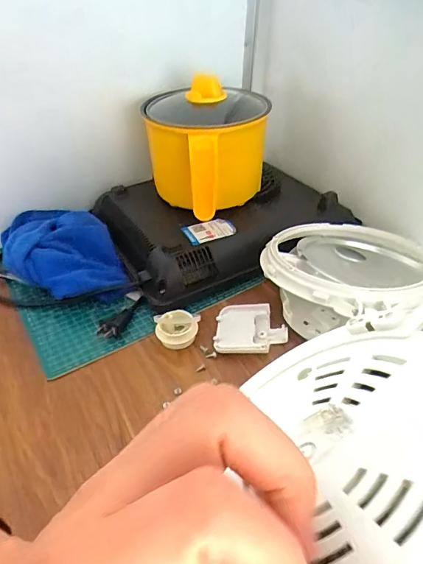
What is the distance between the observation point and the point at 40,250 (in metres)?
0.547

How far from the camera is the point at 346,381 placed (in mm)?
198

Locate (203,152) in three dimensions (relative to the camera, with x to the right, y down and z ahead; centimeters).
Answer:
(-0.9, -15.4, 50.7)

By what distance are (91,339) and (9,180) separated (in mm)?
477

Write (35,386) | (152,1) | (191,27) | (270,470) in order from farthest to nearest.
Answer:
(191,27)
(35,386)
(152,1)
(270,470)

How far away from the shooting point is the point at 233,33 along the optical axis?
61.5 centimetres

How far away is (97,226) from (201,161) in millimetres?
170

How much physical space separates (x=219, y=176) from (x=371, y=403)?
41.0 centimetres

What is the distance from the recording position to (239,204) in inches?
23.43

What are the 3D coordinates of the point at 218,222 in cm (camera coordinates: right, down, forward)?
(0.9, -8.0, 57.7)

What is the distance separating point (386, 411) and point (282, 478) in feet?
0.214

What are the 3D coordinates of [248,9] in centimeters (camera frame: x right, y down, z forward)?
(5.4, -39.5, 61.8)

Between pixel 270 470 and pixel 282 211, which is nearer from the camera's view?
pixel 270 470

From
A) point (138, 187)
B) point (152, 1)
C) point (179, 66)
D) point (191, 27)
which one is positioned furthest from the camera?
point (138, 187)

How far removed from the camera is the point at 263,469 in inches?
4.83

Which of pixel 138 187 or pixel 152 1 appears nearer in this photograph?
pixel 152 1

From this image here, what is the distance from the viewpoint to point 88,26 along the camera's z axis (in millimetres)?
361

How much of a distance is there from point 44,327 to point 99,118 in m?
0.297

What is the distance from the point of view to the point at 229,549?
0.099 metres

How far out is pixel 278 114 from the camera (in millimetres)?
629

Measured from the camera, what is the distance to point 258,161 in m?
0.588

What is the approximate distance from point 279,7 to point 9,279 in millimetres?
587

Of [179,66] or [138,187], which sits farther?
[138,187]
